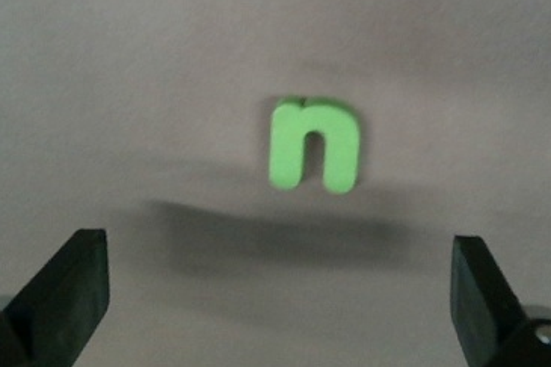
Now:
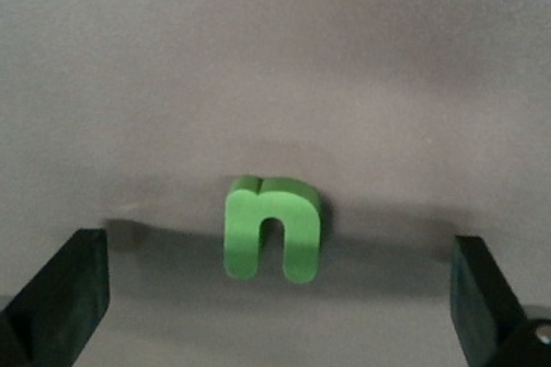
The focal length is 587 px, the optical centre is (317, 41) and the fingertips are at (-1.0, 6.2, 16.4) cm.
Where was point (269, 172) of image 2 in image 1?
[311, 93]
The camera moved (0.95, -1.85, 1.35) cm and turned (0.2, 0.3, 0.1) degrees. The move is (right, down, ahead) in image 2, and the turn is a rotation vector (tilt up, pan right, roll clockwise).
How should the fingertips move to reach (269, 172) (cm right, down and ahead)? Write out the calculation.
In image 1: (311, 93)
Lens distortion: small
Corrected for the turn = (311, 93) rotated by (-0.2, -0.3, -0.1) degrees = (308, 95)
Disparity in y = 95 − 172 = -77 px
Pixels from centre = 95 − 41 = 54 px
Depth = (focal length × move down − pixels from centre × move ahead) / disparity = (587 × (-1.85) − 54 × 1.35) / (-77) = (-1085.95 − 72.9) / (-77) = -1158.85 / (-77) = 15.0 cm
Right of the camera = (x − centre x) × depth / focal length = (269 − 317) × 15.0 / 587 = -1.2 cm
Down from the camera = (y − centre y) × depth / focal length = (172 − 41) × 15.0 / 587 = 3.3 cm
From the fingertips = (right, down, depth) − fingertips = (-1.2, 3.3, 15.0) − (-1.0, 6.2, 16.4) = (-0.2, -2.9, -1.4) cm
Is that point where the fingertips would close? no
